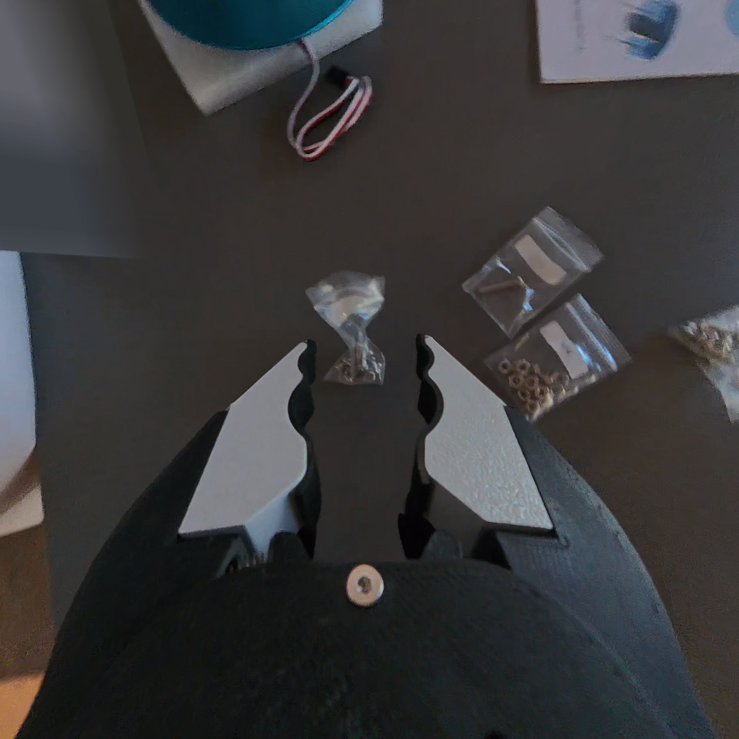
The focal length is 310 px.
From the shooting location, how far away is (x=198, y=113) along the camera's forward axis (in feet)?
0.595

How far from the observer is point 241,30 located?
0.487 ft

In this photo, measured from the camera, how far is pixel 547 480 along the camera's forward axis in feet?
0.234

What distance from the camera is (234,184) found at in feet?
0.581

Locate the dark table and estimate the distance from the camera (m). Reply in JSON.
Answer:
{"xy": [200, 208], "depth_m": 0.177}

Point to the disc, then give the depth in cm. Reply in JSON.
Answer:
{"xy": [248, 24], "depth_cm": 14.9}

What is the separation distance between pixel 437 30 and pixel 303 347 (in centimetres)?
20.5

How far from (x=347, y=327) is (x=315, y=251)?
5.7cm

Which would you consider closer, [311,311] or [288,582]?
[288,582]

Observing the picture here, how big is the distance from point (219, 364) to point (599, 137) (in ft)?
0.794

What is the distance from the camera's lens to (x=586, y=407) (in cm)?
15.7

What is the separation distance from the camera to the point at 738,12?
0.563ft

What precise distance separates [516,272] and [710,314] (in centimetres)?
10.0

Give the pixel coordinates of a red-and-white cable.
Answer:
[331, 116]

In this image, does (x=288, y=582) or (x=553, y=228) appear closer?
(x=288, y=582)

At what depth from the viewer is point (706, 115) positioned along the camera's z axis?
6.61 inches

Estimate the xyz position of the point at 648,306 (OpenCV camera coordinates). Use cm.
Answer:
(14.5, -3.3, 16.1)

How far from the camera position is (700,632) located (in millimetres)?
145

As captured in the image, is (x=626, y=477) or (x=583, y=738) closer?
(x=583, y=738)

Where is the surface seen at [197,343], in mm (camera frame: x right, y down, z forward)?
(-94, -14, 170)
